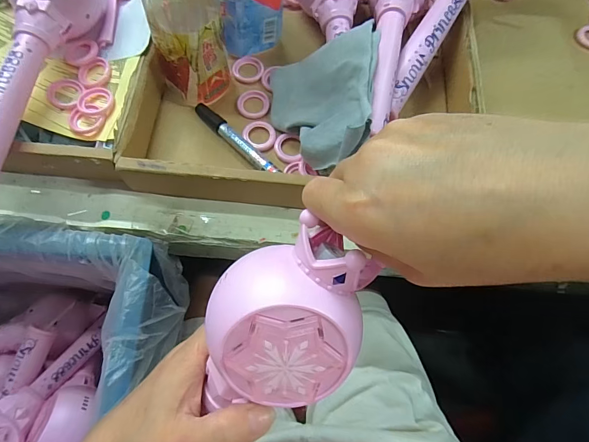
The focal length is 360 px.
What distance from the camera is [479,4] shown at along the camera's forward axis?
0.51 m

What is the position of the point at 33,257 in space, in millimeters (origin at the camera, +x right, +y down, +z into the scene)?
(-245, 34, 317)

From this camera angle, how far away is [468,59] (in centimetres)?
39.5

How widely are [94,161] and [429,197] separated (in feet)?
1.00

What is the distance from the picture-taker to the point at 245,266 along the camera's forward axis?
199 millimetres

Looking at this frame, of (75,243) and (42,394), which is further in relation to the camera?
(42,394)

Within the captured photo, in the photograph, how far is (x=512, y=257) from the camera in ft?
0.42

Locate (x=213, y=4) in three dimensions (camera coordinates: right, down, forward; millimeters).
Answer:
(-73, -191, 312)

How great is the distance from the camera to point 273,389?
7.30 inches

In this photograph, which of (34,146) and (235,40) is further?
(235,40)

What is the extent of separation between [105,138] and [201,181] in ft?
0.41

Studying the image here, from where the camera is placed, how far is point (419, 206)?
0.442 feet

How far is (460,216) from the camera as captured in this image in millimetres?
130

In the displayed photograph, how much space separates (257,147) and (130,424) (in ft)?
0.90

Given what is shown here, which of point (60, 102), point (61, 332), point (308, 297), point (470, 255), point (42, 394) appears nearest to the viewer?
point (470, 255)

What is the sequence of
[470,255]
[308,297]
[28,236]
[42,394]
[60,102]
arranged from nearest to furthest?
[470,255] → [308,297] → [28,236] → [60,102] → [42,394]

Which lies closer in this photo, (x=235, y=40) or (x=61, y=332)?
(x=235, y=40)

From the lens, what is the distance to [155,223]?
36.0 centimetres

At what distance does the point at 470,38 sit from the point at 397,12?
0.277ft

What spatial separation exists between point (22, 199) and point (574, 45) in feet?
2.21

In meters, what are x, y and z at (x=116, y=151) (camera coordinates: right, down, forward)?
(-0.168, -0.065, 0.323)

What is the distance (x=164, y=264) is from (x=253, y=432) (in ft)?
0.70

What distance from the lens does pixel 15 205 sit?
0.35 metres
